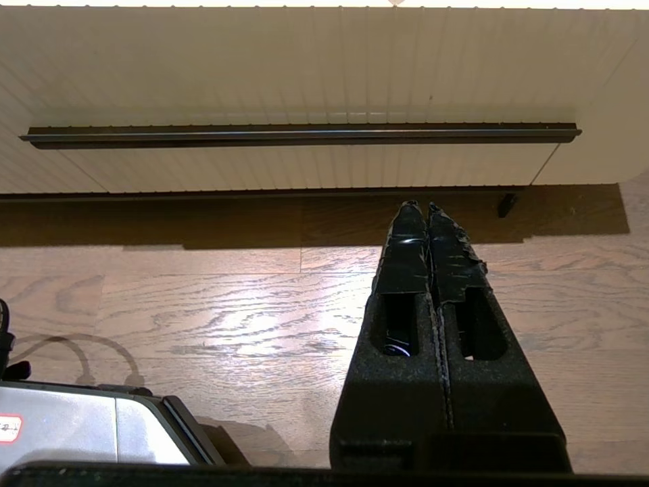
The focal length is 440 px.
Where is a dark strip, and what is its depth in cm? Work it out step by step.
Pixel: (299, 134)
Edge pixels: (20, 138), (581, 132)
Span in pixels = √((581 − 20)² + (138 − 132)²) = 561 px
Actual span ≈ 59.2 cm
Depth = focal length × actual span / span in pixels = 440 × 59.2 / 561 = 46.4 cm
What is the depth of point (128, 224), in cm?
72.4
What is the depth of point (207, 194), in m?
0.692
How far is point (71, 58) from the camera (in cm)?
36.7
